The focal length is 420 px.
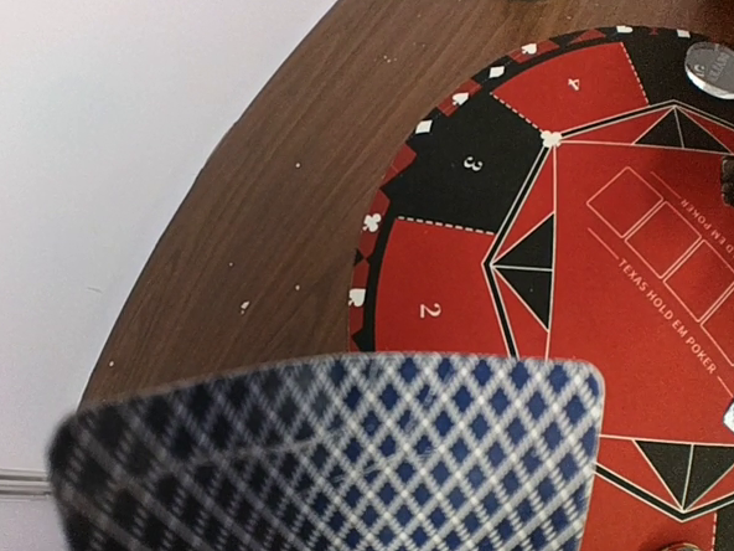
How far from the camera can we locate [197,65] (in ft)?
1.29

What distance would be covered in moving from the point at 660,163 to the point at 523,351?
17.0 cm

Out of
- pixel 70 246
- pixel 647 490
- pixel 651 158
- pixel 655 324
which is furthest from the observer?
pixel 70 246

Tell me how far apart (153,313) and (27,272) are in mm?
152

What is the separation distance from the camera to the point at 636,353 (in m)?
0.21

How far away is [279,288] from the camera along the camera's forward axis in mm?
340

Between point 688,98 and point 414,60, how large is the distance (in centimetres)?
25.1

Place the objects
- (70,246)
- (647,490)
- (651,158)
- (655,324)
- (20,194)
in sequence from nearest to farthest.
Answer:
1. (647,490)
2. (655,324)
3. (651,158)
4. (20,194)
5. (70,246)

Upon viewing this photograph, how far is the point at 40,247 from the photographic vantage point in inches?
13.57

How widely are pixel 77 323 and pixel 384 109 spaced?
1.358 ft

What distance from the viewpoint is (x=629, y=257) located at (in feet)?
0.76

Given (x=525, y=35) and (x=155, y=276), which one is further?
(x=155, y=276)

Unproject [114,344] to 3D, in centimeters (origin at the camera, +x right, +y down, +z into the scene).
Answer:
(-29.5, 7.7, 42.2)

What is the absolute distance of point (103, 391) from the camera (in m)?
0.41

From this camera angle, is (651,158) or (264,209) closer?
(651,158)

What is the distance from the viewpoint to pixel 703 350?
0.19 metres

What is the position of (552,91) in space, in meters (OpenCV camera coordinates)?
(0.148, -0.151, 0.293)

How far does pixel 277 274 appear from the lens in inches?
13.62

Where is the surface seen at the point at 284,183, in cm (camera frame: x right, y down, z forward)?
(-7.7, -8.6, 37.9)

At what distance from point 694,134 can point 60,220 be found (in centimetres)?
57.6

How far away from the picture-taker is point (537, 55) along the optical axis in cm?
31.0

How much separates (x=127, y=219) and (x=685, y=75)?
561 millimetres
